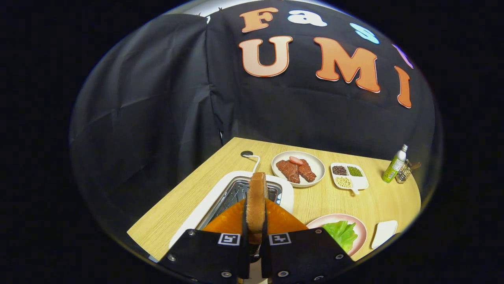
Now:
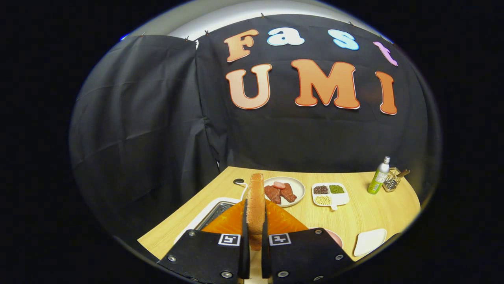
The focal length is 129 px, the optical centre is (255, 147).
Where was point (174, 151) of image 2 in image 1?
[174, 120]
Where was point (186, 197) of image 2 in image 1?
[184, 173]
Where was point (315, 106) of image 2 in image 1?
[337, 82]
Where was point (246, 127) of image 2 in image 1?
[258, 96]
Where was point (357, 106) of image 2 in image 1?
[378, 91]
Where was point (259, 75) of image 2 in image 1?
[277, 45]
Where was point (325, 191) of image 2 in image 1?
[344, 172]
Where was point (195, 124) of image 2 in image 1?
[199, 90]
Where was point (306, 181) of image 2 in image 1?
[323, 159]
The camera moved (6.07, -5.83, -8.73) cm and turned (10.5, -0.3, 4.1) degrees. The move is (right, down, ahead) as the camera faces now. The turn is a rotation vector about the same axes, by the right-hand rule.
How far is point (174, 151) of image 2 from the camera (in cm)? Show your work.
Match in image 1: (174, 120)
Lens distortion: too large to triangulate
Depth: about 74.5 cm
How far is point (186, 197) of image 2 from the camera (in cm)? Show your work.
Match in image 1: (184, 173)
Lens distortion: too large to triangulate
Depth: about 80.6 cm
